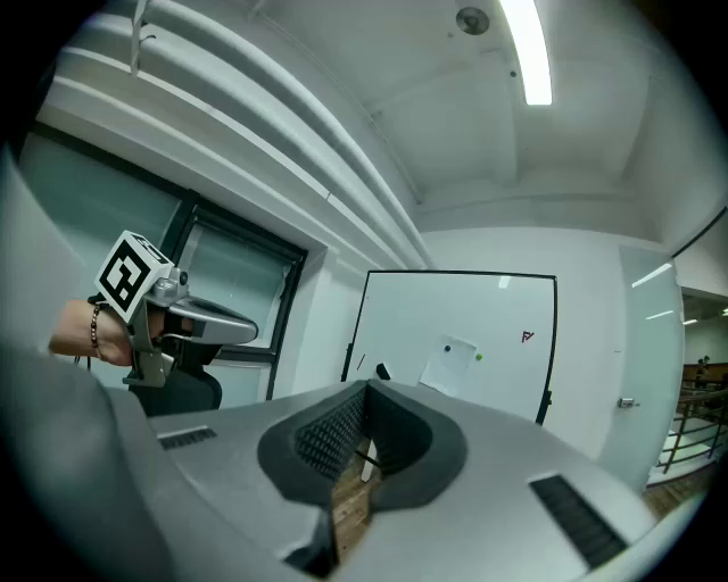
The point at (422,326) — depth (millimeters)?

979 millimeters

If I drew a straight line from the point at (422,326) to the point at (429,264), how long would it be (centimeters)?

86.0 centimeters

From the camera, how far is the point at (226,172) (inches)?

25.8 inches

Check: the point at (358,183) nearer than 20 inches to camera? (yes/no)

No

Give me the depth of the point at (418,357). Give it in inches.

37.0 inches

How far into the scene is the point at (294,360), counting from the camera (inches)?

43.0 inches

